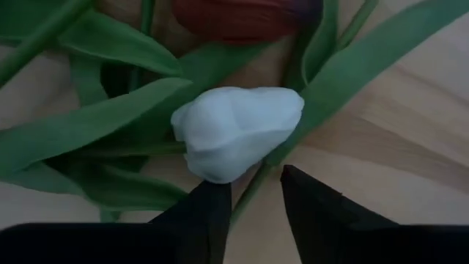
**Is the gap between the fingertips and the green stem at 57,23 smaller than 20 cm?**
yes

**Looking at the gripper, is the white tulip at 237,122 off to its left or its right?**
left

